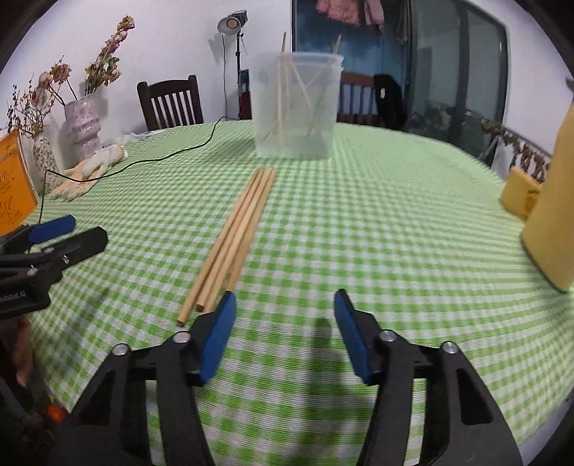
Operator: Say which is more distant from the camera: the spot at pixel column 208, row 69 or the spot at pixel column 258, row 334. Answer in JSON.
Robot: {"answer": "spot at pixel column 208, row 69"}
Operator: Is the spot at pixel column 422, row 246 or the spot at pixel column 178, row 192 the nearer one? Answer in JSON.
Robot: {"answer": "spot at pixel column 422, row 246"}
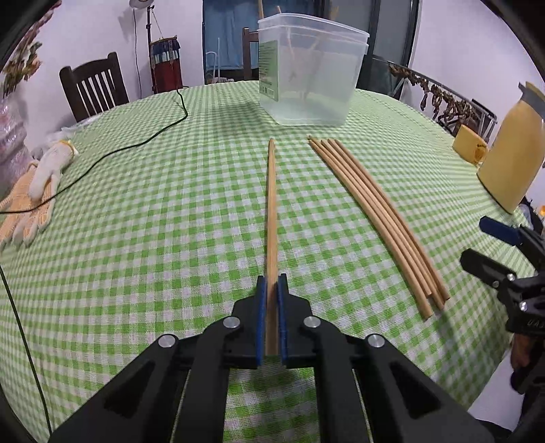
Operator: Say which is more distant from the camera: the spot at pixel column 273, row 375 or the spot at pixel column 220, row 245. Answer in JSON.
Robot: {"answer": "spot at pixel column 220, row 245"}
Operator: Is the spot at pixel column 96, row 280 or the spot at pixel column 437, row 136 the nearer one? Answer in JSON.
Robot: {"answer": "spot at pixel column 96, row 280"}
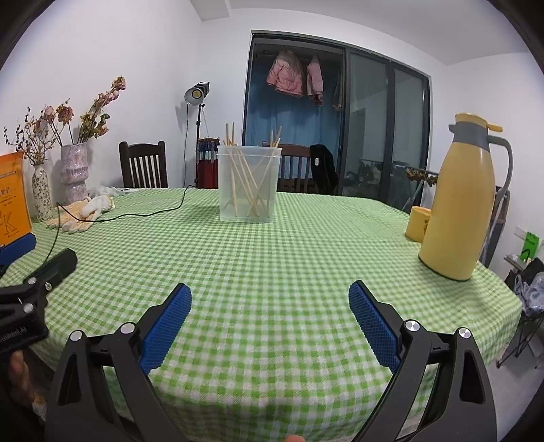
Operator: Say which is more distant from the camera: the spot at pixel column 305, row 119 or the spot at pixel column 294, row 303. Answer in JSON.
Robot: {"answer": "spot at pixel column 305, row 119"}
Operator: Is the spot at pixel column 332, row 365 or the spot at pixel column 259, row 224 the nearer one? Answer in JSON.
Robot: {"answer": "spot at pixel column 332, row 365"}
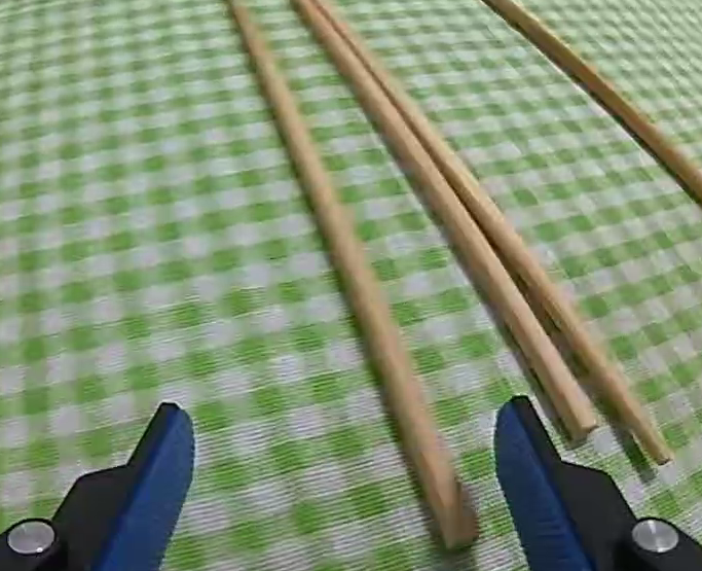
Operator: Say which is more distant from the camera: the spot at pixel column 332, row 448 or the spot at pixel column 654, row 77. Answer in JSON.
Robot: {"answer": "spot at pixel column 654, row 77"}
Operator: Is the spot at pixel column 352, row 127 or the spot at pixel column 85, row 427 the nearer one? Answer in JSON.
Robot: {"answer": "spot at pixel column 85, row 427"}
